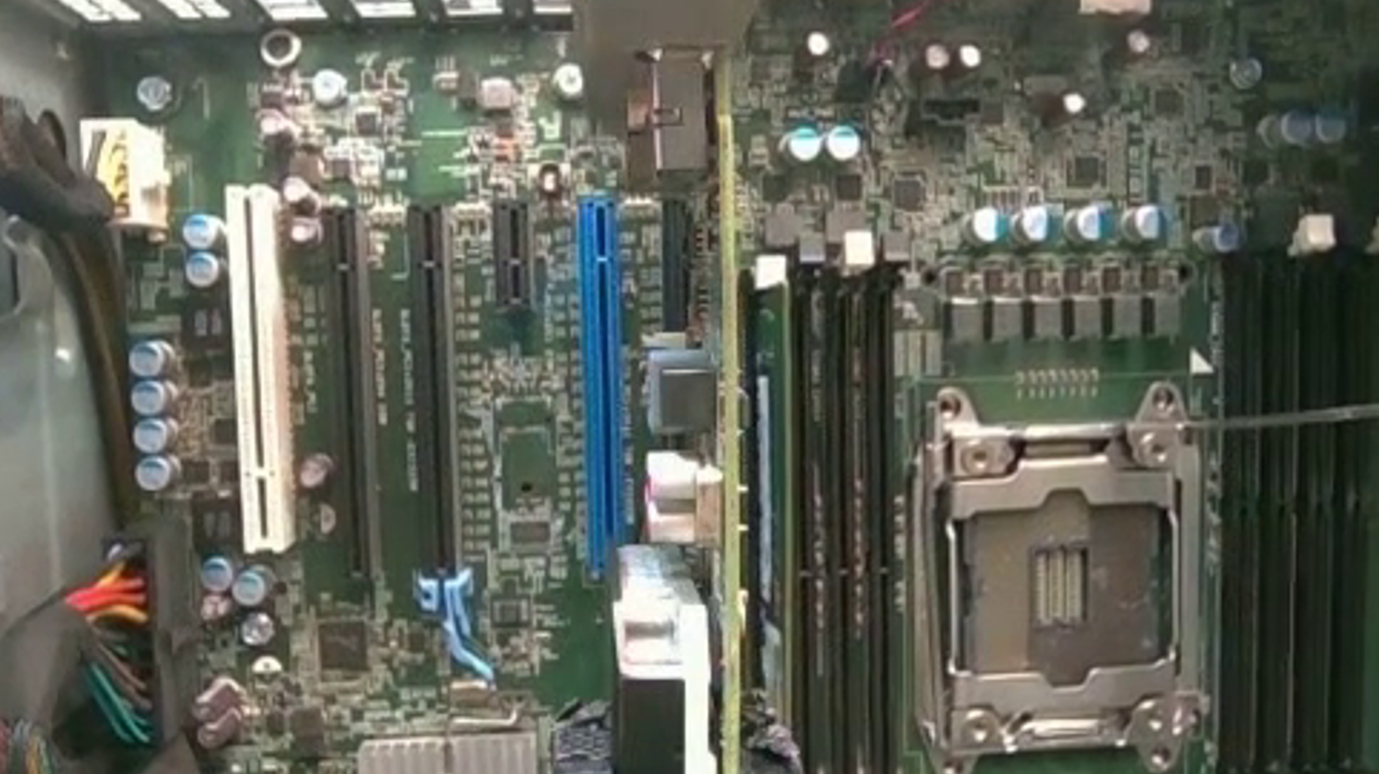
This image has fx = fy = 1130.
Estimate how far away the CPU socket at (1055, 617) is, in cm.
29.0
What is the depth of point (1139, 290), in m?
0.28
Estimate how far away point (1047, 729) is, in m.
0.29
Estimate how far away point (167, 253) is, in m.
0.27
